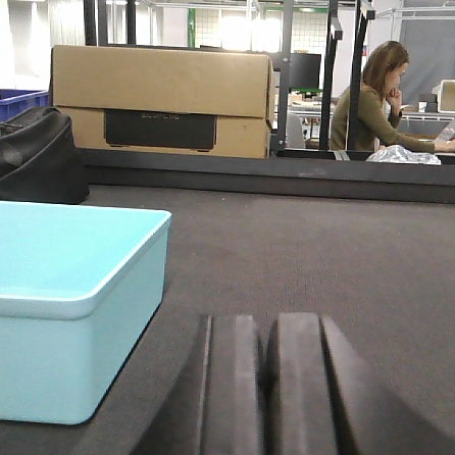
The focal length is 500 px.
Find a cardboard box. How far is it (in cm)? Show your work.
Pixel: (151, 100)
Edge pixels: (159, 151), (164, 49)
Size in pixels = sqrt((164 - 159)^2 + (151 - 49)^2) = 102 px
Actual size: about 21.7 cm
Distance = focal length * actual size / size in pixels = 500 * 21.7 / 102 = 106.4 cm
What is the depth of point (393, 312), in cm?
56.9
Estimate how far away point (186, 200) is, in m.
1.020
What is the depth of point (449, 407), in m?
0.408
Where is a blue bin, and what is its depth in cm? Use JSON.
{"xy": [49, 290], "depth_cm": 57.2}
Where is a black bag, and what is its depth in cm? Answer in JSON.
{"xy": [19, 159], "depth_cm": 82.8}
